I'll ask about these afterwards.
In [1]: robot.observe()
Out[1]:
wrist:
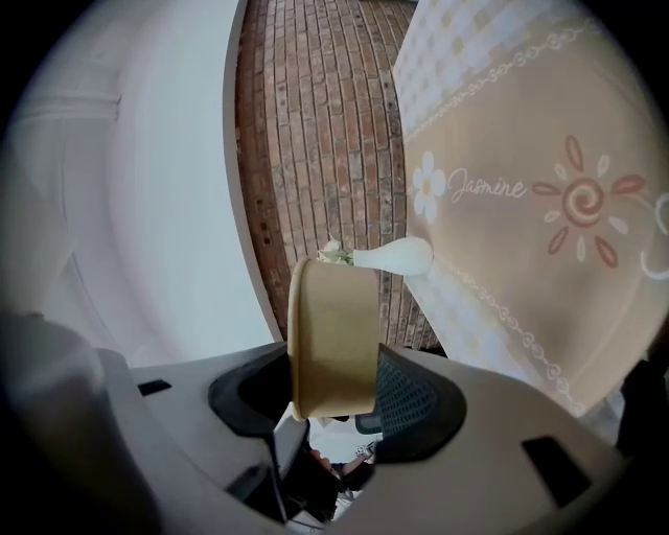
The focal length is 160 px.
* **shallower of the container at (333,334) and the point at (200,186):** the container at (333,334)
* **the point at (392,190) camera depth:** 0.632 metres
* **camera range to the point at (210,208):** 0.582 metres
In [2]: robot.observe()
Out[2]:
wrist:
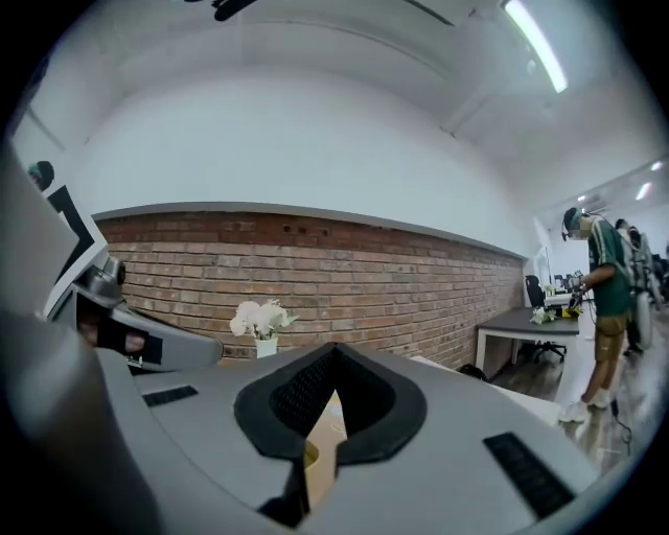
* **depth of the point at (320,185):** 0.694 metres
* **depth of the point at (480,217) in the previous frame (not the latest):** 0.192 metres
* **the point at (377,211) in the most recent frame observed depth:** 0.754 metres
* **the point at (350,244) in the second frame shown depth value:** 0.839 metres
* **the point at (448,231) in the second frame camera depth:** 0.889 metres
